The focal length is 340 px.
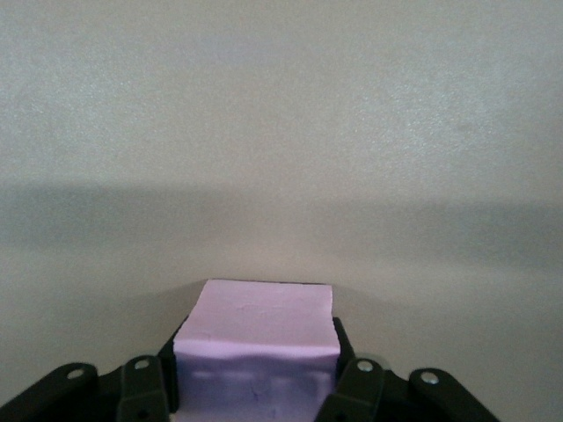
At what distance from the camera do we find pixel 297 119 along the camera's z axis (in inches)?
6.52

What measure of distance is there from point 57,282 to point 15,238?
30 millimetres

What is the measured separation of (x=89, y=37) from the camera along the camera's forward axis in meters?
0.157

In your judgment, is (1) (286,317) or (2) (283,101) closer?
(1) (286,317)

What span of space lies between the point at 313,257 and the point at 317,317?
0.041 metres

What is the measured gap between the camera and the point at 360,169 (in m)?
0.170

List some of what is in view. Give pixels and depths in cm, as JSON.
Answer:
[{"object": "pale purple block", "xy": [257, 338], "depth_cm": 12.4}]

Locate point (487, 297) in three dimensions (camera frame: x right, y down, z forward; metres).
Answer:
(0.110, 0.045, 0.183)

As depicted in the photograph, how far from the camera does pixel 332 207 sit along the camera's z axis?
17.2 centimetres

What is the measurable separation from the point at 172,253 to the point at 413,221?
0.124 metres

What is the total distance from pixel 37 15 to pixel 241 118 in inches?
4.04

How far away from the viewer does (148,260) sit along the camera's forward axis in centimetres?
17.3

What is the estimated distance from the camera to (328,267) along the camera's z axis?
6.96 inches

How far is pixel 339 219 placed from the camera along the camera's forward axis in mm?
173

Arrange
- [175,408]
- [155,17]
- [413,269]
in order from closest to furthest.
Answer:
[175,408] → [155,17] → [413,269]

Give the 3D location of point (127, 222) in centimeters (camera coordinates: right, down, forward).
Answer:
(-7.9, 0.4, 17.0)

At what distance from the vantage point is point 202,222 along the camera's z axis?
0.171 m

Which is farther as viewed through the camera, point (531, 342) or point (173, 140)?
point (531, 342)
